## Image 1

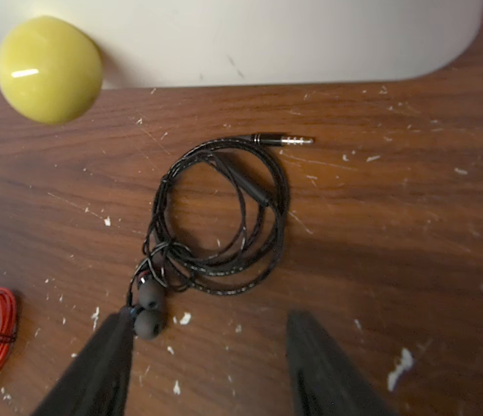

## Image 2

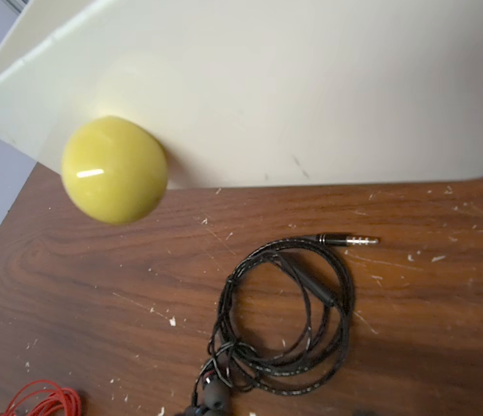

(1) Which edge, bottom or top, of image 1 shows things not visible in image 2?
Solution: Bottom
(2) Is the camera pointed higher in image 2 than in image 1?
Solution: Yes
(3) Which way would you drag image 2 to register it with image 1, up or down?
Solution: Up
